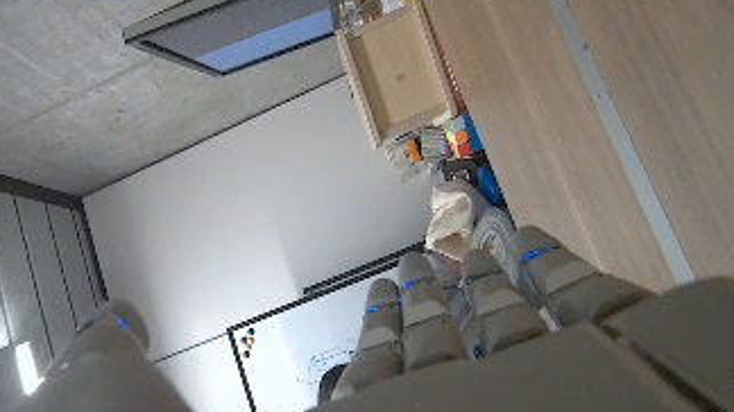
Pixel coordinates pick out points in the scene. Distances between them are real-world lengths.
Say how far the spot at pixel (x=655, y=184) is from the spot at pixel (x=73, y=46). Use a full sentence. Answer: The vector from the spot at pixel (x=655, y=184) to the spot at pixel (x=73, y=46) has a length of 66.2 inches.
Say how far the spot at pixel (x=404, y=100) is from the spot at pixel (x=207, y=141). Use a full sentence. Answer: The vector from the spot at pixel (x=404, y=100) to the spot at pixel (x=207, y=141) has a length of 80.1 inches.
Say how far the spot at pixel (x=508, y=134) is from the spot at pixel (x=191, y=304). Use a full sentence. Answer: The vector from the spot at pixel (x=508, y=134) to the spot at pixel (x=191, y=304) has a length of 86.7 inches.
